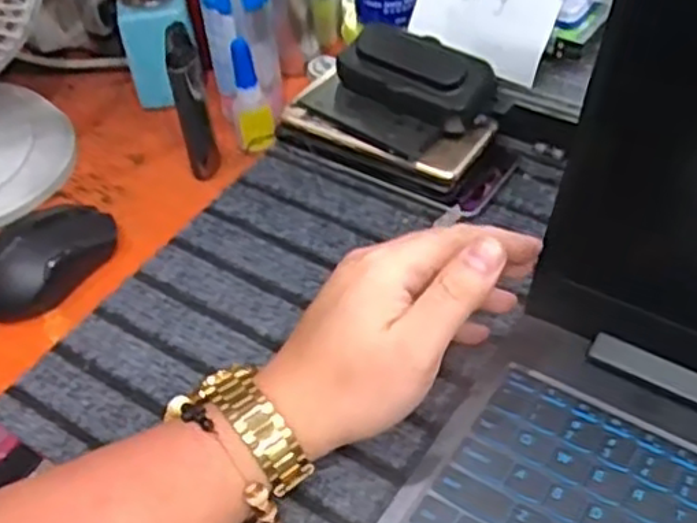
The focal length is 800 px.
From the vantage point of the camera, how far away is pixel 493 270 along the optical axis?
363 mm

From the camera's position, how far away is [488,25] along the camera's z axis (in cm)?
55.3

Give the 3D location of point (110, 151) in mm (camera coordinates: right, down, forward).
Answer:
(-185, -85, 624)

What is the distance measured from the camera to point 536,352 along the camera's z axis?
1.418 ft

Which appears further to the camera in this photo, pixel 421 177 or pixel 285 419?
pixel 421 177

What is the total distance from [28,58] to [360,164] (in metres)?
0.34

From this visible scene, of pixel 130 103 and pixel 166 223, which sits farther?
pixel 130 103

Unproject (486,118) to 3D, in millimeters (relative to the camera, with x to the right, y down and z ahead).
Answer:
(93, -96, 555)

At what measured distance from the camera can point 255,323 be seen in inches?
18.94

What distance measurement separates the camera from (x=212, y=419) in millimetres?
361

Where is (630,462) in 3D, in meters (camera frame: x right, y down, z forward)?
(0.135, 0.097, 0.382)

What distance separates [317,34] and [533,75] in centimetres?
20.8

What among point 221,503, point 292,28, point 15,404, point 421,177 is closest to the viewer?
point 221,503

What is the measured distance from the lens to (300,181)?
57.0cm

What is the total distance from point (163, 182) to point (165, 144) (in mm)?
42

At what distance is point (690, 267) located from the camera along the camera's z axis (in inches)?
29.92

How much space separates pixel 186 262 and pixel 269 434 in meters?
0.19

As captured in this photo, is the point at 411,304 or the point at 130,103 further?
the point at 130,103

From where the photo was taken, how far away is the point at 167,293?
501 millimetres

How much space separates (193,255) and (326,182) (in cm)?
10.9

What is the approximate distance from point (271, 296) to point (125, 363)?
9.7cm

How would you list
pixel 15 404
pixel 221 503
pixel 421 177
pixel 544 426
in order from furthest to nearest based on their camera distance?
1. pixel 421 177
2. pixel 15 404
3. pixel 544 426
4. pixel 221 503

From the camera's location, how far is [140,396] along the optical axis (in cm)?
44.8
